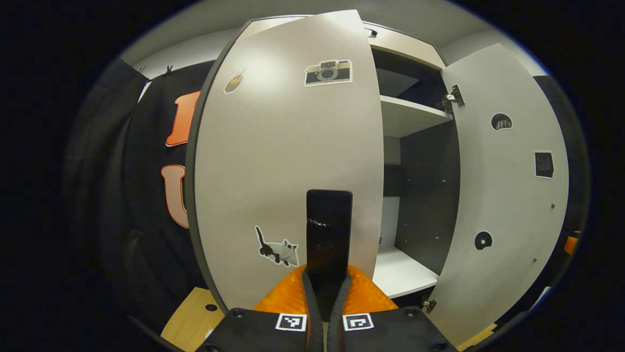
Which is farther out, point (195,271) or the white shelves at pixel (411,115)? My answer is point (195,271).
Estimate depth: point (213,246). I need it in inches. 9.4 inches or so.
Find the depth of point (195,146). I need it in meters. That's 0.232 meters.
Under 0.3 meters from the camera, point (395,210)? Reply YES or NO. NO
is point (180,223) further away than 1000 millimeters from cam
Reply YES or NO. NO
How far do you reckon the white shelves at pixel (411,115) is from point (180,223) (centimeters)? Around 99.2 centimeters.
